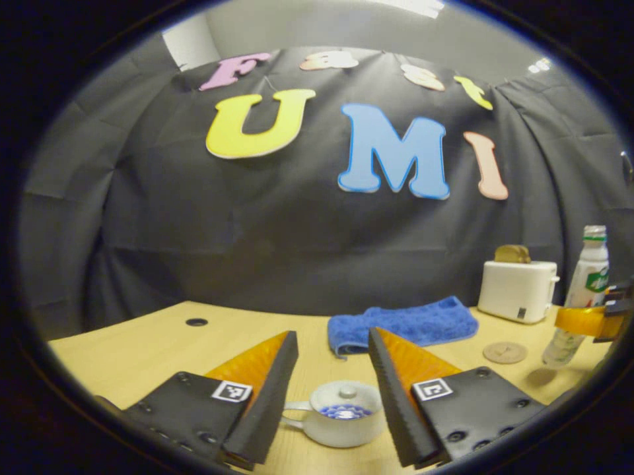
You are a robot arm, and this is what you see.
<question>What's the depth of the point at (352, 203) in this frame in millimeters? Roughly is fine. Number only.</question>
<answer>618</answer>
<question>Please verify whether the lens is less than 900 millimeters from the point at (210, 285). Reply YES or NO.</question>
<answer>YES</answer>
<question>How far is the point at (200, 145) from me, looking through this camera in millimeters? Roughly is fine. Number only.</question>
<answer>579</answer>
